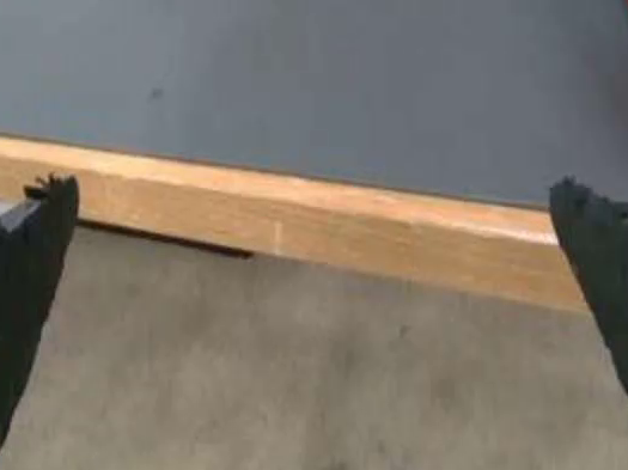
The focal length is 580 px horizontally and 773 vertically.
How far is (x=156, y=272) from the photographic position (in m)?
1.251

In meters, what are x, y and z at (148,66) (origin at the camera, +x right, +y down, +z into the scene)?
(-0.078, -0.060, 0.266)

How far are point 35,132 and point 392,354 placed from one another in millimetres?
919

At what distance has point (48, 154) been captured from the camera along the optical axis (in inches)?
9.29

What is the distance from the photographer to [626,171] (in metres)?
0.207

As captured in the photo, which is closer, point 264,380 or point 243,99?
point 243,99

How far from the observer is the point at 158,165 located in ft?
0.750

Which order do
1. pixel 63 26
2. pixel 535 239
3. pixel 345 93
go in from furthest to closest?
pixel 63 26, pixel 345 93, pixel 535 239

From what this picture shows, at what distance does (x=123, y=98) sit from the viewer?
0.832 feet

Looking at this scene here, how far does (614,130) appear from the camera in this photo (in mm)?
218

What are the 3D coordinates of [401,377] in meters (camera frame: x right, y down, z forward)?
(0.155, 0.191, 1.075)

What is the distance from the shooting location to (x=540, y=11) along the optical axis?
263 millimetres

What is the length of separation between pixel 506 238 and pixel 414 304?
978 mm

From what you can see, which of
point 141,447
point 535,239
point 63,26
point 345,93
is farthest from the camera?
point 141,447

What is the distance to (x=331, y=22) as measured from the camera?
10.77 inches

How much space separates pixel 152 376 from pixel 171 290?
6.66 inches

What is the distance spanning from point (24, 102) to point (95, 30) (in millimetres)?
50

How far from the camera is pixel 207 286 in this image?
1220 millimetres

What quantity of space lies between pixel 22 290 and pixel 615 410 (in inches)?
43.00

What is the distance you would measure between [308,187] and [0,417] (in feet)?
0.460

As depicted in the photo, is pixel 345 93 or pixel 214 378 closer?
pixel 345 93

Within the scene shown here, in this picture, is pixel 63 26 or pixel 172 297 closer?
pixel 63 26

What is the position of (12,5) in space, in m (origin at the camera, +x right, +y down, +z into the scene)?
(-0.171, -0.098, 0.314)
